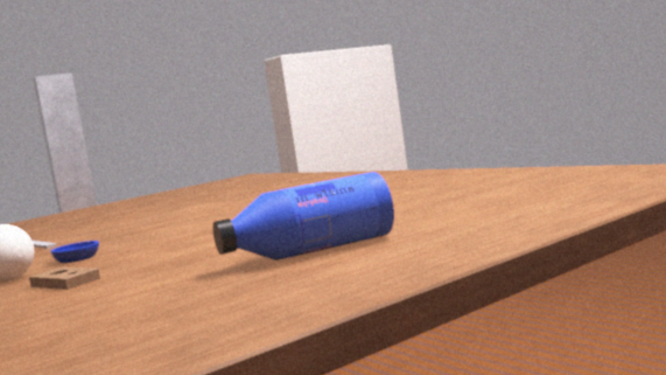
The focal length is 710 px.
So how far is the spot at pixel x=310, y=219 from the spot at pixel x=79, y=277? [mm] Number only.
228
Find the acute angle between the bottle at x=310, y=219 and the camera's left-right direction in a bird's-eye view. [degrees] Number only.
24
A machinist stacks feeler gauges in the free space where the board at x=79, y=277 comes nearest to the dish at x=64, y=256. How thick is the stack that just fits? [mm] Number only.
73
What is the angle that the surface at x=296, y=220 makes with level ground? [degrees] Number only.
79
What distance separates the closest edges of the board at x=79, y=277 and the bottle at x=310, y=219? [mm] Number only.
128
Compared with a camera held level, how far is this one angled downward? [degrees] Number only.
7
